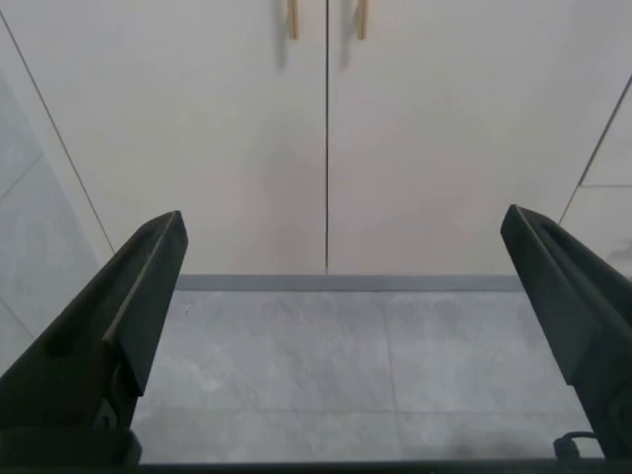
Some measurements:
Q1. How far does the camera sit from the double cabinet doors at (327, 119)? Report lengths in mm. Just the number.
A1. 576

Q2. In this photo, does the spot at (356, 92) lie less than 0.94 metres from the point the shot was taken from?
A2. Yes

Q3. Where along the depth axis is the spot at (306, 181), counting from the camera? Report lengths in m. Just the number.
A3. 0.648

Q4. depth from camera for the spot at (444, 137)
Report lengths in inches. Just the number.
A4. 23.4

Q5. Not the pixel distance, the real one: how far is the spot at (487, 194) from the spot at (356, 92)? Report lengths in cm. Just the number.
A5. 27.3

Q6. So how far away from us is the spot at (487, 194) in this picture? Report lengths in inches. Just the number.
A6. 26.2

